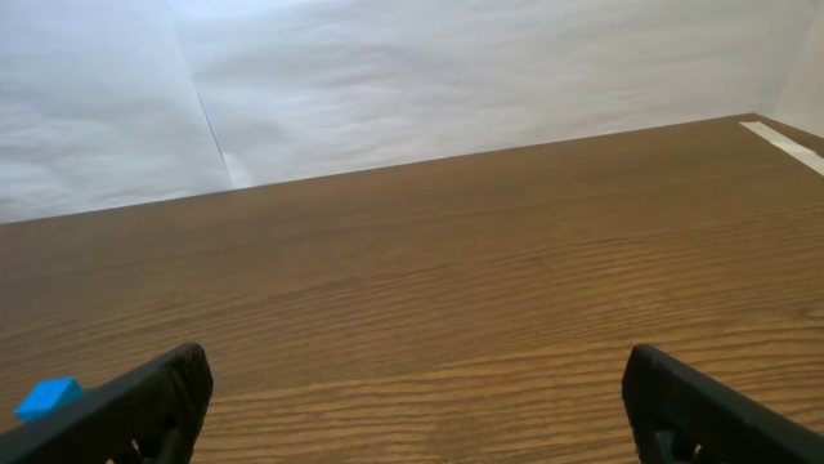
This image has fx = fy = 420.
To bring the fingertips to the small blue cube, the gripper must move 26 centimetres to the left, 17 centimetres down and 14 centimetres forward.
